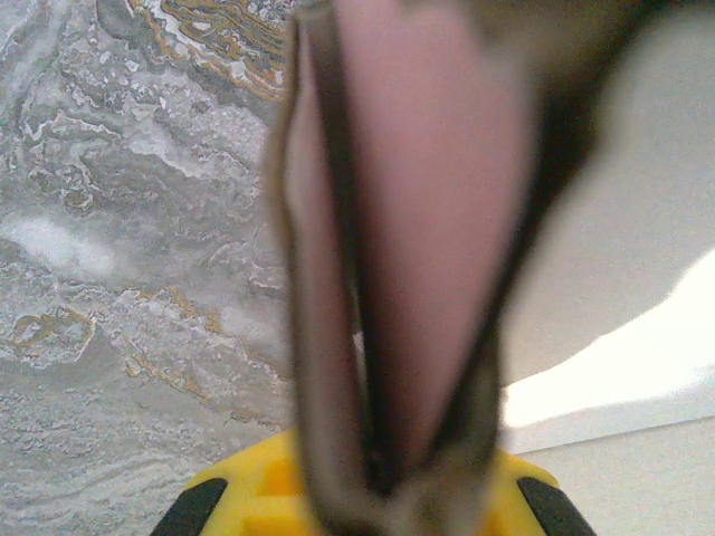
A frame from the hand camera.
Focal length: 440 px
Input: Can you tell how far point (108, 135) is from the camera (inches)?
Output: 5.1 inches.
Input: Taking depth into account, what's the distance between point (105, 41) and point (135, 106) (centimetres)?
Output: 2.2 centimetres.
